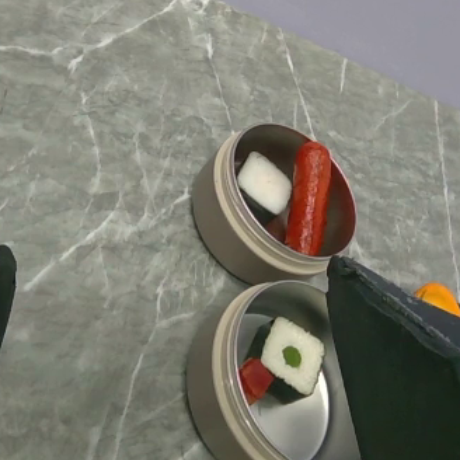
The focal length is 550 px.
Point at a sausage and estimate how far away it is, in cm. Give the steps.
Pixel: (312, 178)
Opposite edges: (292, 196), (326, 200)
Span in the image = √((326 − 292)² + (200 − 196)²) = 34 px
Actual span ≈ 2.5 cm
Distance = focal length × actual span / span in the image = 550 × 2.5 / 34 = 40.4 cm
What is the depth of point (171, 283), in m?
0.360
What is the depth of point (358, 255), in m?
0.465
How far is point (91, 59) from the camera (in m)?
0.423
